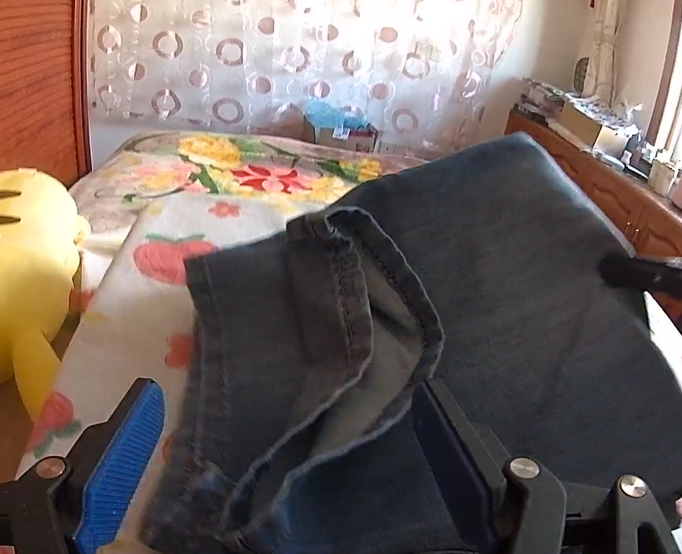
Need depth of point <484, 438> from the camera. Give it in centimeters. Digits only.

7.7

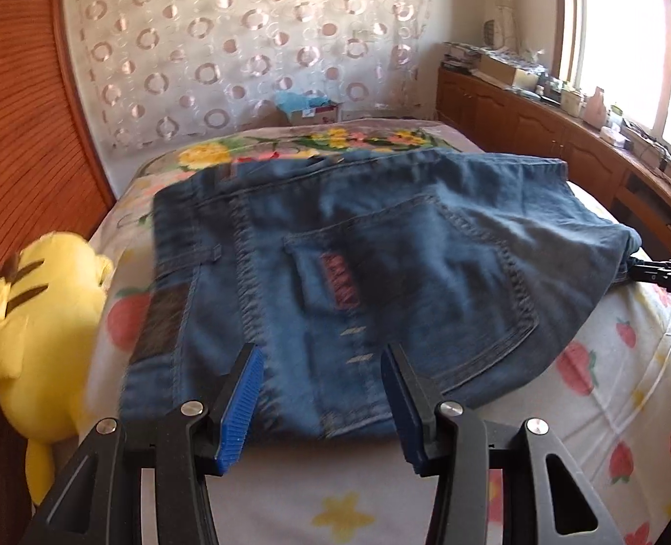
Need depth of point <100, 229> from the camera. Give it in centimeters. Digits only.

68.6

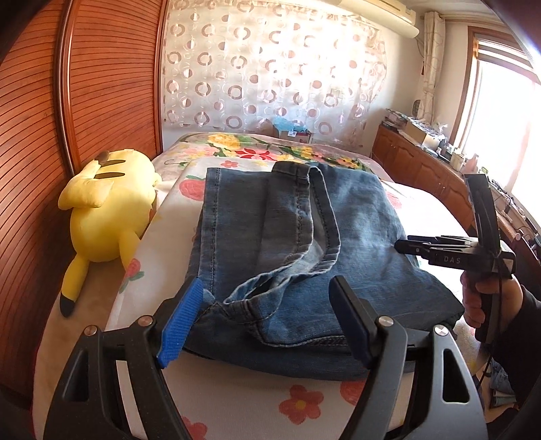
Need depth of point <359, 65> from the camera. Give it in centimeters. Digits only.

145.4

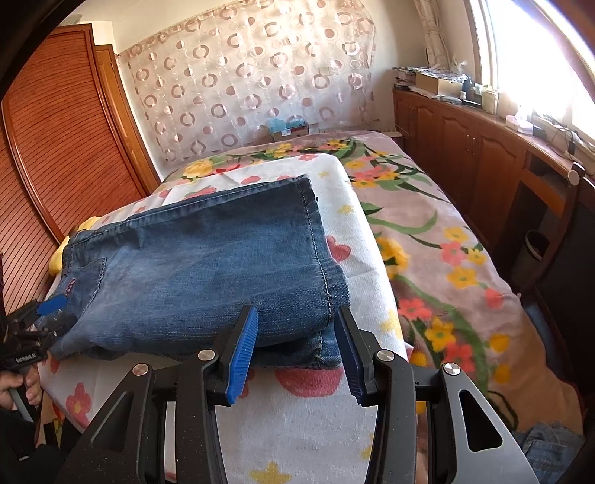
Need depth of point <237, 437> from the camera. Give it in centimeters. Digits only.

11.2

